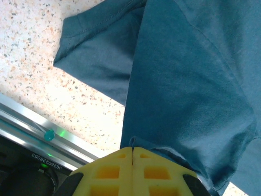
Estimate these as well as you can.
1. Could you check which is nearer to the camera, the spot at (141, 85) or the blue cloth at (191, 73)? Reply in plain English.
Measured from the camera, the closer of the spot at (141, 85) and the blue cloth at (191, 73) is the spot at (141, 85).
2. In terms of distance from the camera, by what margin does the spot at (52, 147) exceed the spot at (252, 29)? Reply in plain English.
Taking the spot at (252, 29) as the reference, the spot at (52, 147) is farther away by 5.8 cm.
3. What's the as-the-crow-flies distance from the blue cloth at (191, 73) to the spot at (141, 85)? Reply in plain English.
The distance from the blue cloth at (191, 73) to the spot at (141, 85) is 7.1 cm.
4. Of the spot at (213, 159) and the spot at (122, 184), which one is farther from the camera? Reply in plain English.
Of the spot at (122, 184) and the spot at (213, 159), the more distant from the viewpoint is the spot at (213, 159).
